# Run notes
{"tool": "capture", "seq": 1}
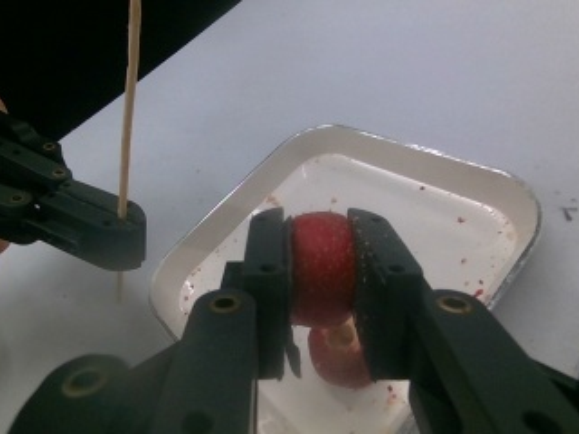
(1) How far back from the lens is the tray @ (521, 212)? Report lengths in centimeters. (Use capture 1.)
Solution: 16.6 cm
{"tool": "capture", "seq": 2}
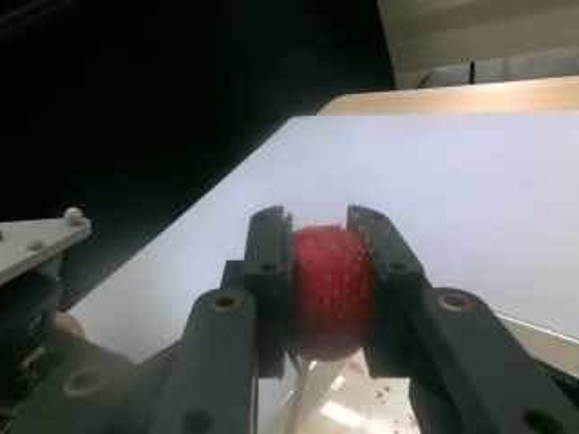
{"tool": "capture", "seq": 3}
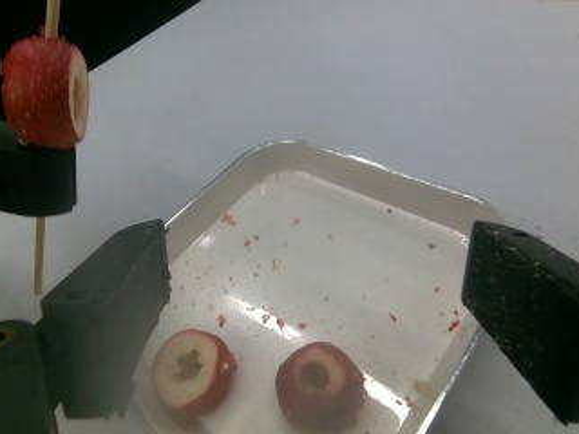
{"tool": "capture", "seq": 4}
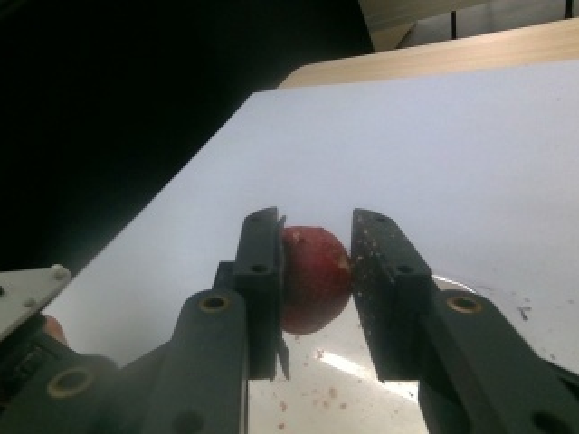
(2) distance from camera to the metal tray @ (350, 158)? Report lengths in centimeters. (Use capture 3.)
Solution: 20.7 cm
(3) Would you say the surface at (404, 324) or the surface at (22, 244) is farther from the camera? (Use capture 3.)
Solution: the surface at (22, 244)
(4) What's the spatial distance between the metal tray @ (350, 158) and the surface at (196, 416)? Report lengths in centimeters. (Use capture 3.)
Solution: 13.9 cm
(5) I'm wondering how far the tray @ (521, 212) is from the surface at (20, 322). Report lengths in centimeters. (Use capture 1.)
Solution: 30.3 cm
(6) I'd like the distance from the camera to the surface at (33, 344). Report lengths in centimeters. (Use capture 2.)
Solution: 13.4 cm
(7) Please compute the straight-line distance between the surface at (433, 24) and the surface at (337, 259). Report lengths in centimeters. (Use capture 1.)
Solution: 29.3 cm
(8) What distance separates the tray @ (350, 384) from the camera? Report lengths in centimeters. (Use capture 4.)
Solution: 22.0 cm
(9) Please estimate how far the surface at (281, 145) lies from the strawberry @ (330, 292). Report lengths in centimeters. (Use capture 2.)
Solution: 47.5 cm
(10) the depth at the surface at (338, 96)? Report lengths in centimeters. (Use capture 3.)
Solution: 28.4 cm
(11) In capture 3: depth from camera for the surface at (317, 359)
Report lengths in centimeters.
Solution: 13.7 cm
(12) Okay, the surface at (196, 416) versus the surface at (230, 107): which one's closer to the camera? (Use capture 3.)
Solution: the surface at (196, 416)
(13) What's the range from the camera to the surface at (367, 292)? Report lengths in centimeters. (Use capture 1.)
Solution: 8.1 cm
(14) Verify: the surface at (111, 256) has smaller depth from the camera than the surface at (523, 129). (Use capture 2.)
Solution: nope
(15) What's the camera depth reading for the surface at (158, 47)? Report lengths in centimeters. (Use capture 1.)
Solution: 94.1 cm
